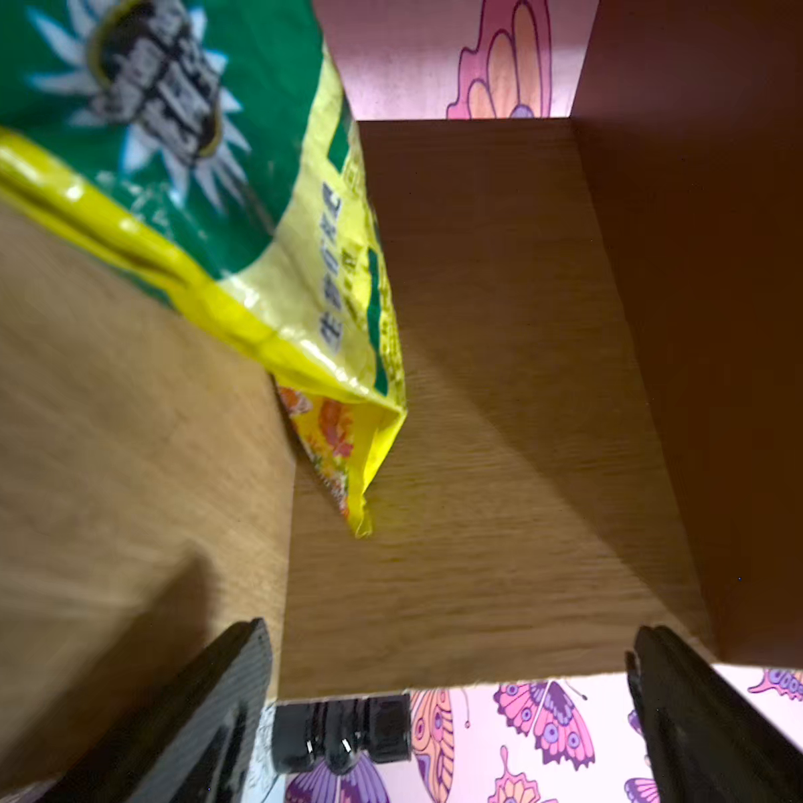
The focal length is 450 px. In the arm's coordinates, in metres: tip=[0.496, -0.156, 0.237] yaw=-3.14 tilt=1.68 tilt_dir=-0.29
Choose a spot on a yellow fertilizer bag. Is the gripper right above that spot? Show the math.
Yellow fertilizer bag: at (158, 126)
Going straight down, the gripper lands at: (454, 649)
Offset right in the picture ≈ -0.036 m
Offset up in the picture ≈ -0.086 m (measured in the arm's xy plane; from this camera angle, the point appears above the landing spot)
Picture right, in the arm's axes = (cos(yaw), sin(yaw)) = (cos(-3.14), sin(-3.14)) = (-1.000, -0.002)
Picture up, in the arm's axes = (-sin(yaw), cos(yaw)) = (0.002, -1.000)
Move = offset right · picture right + offset up · picture up = -0.036 · (-1.000, -0.002) + (-0.086) · (0.002, -1.000) = (0.036, 0.086) m
New position = tip + move = (0.496, -0.156) + (0.036, 0.086) = (0.532, -0.070) m
Length of the move = √(0.036² + 0.086²) = 0.093 m
Lined up (within 0.02 m)? 0.093 ≥ 0.02, so no
